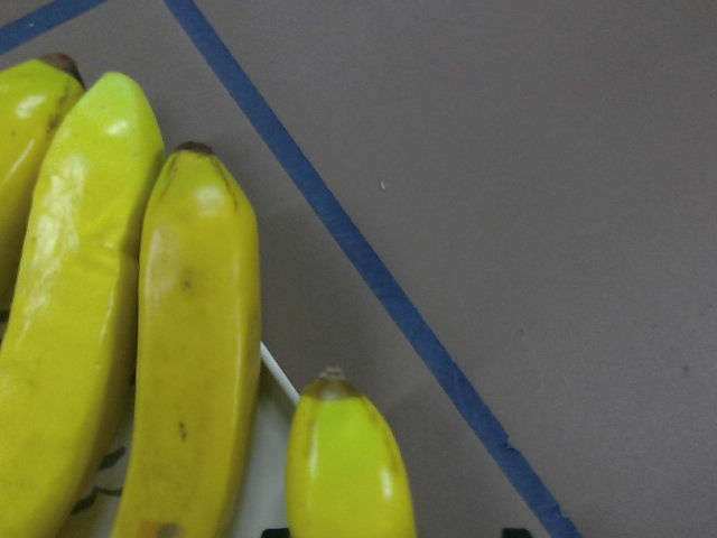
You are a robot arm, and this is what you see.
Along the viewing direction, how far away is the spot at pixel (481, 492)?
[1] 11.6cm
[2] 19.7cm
[2]
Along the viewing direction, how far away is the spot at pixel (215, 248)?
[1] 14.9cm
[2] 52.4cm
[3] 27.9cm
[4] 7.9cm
[1]
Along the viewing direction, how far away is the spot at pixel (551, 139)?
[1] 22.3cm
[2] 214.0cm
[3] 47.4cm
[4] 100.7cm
[1]
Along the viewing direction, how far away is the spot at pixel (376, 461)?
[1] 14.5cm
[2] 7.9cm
[1]
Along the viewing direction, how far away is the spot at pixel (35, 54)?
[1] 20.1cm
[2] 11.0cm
[1]
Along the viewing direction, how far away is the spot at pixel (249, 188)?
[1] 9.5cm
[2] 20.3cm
[2]
